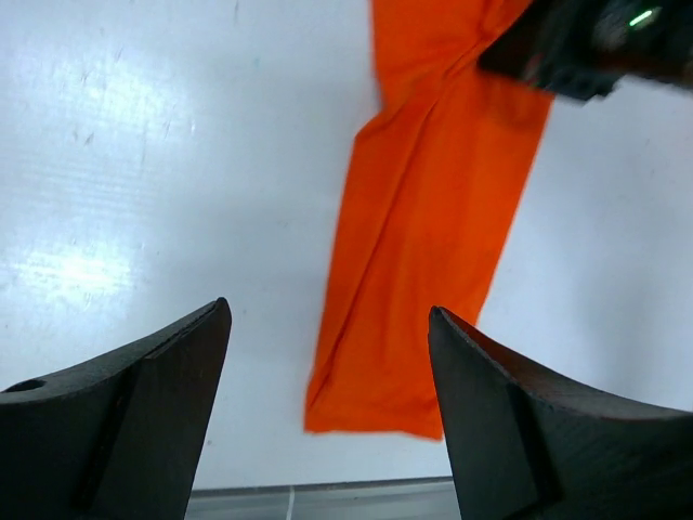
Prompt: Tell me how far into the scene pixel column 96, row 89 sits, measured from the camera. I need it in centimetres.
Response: 27.6 cm

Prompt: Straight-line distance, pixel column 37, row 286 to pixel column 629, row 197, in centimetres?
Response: 56.3 cm

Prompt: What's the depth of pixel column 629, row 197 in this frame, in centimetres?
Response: 46.4 cm

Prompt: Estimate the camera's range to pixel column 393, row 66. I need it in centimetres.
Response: 33.8 cm

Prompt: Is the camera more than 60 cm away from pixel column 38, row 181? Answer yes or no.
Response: No

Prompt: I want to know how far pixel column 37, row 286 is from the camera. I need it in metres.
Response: 0.289 m

